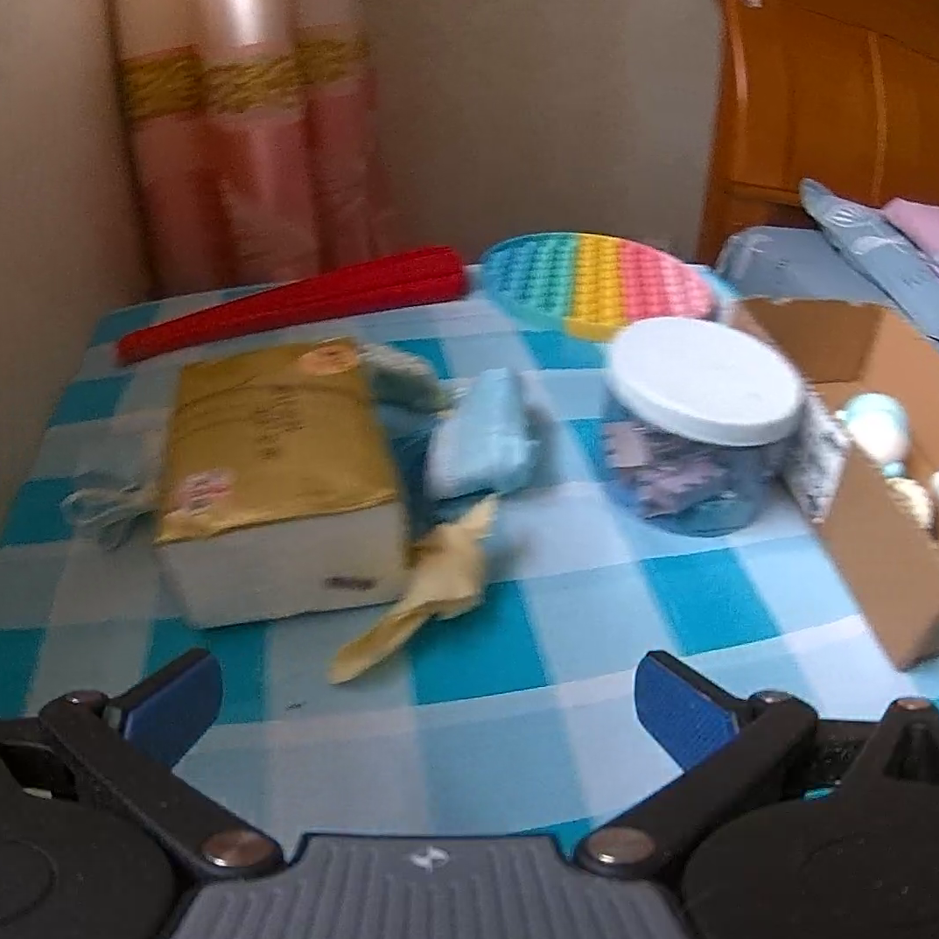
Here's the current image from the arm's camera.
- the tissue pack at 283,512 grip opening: 9cm.
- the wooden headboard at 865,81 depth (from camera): 86cm.
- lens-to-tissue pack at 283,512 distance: 24cm.
